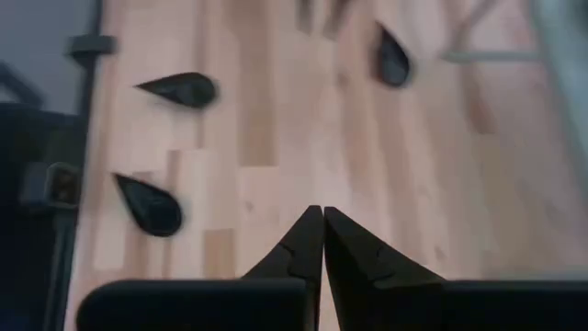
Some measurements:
depth from camera for the surface at (393, 75)
Answer:
40.8 cm
From where the camera stands, is the surface at (44, 246) or the surface at (273, 271) closer?
Answer:
The surface at (273, 271)
Q: distance between the surface at (338, 173) and the surface at (1, 65)?
Answer:
47.1 cm
